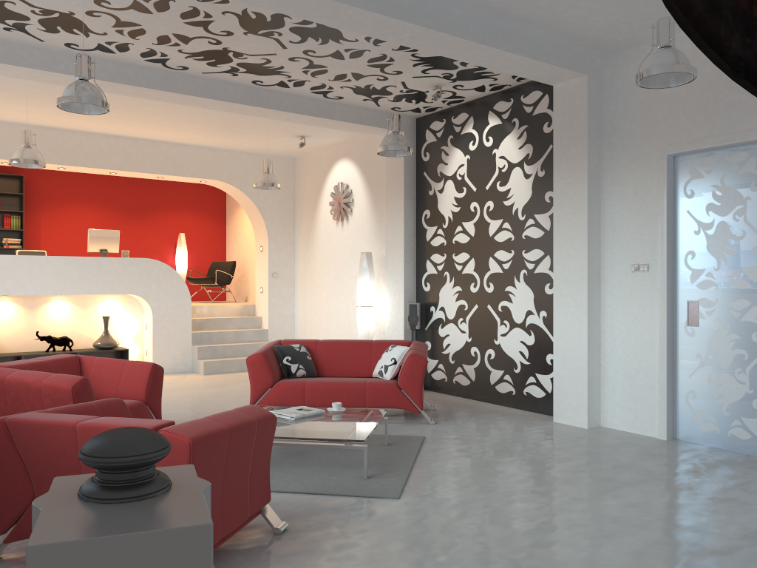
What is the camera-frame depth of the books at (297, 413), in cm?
532.1
